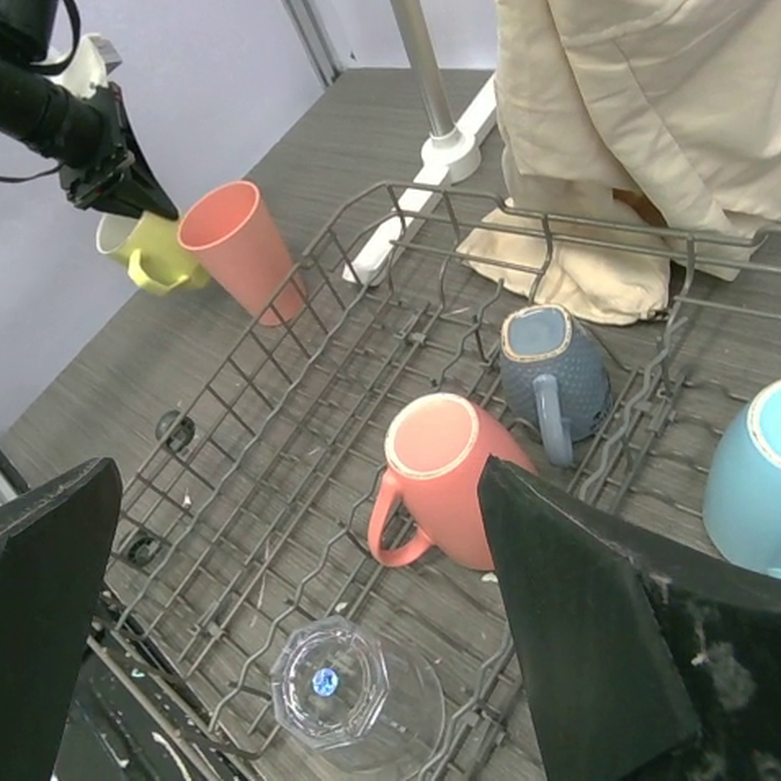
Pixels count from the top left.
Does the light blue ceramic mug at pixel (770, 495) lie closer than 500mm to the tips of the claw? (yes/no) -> Yes
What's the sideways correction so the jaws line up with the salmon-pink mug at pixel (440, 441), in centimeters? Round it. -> I'd say 8cm right.
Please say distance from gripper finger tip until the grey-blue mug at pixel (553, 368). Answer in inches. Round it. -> 11in from the fingertips.
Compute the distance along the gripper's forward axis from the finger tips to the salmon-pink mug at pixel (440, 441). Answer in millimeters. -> 128mm from the fingertips.
